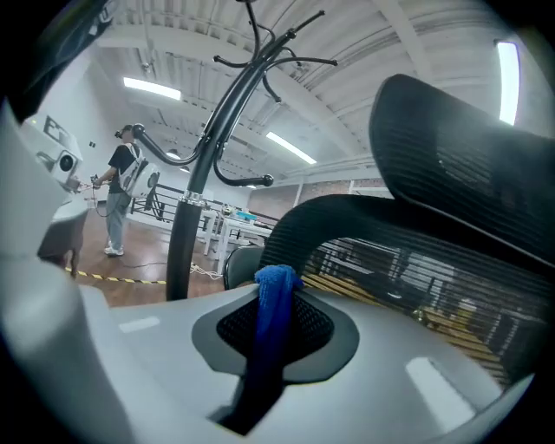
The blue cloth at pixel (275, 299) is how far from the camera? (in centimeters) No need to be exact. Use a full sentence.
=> In this image, the depth of the blue cloth at pixel (275, 299) is roughly 8 cm.
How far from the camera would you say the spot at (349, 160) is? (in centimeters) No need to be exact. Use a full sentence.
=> The spot at (349, 160) lies at roughly 252 cm from the camera.
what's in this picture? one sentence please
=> a fisheye view of a big workshop-like room with a black coat rack, a black mesh office chair, a blue cloth in the gripper up front, and a person standing off to the left.
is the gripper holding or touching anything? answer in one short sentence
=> yes, it looks like it's holding a blue cloth.
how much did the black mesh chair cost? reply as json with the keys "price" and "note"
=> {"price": null, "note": "can't tell the chair's price from the photo"}
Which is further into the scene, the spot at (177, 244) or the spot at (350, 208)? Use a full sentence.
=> Of the spot at (177, 244) and the spot at (350, 208), the one farther from the camera is the spot at (177, 244).
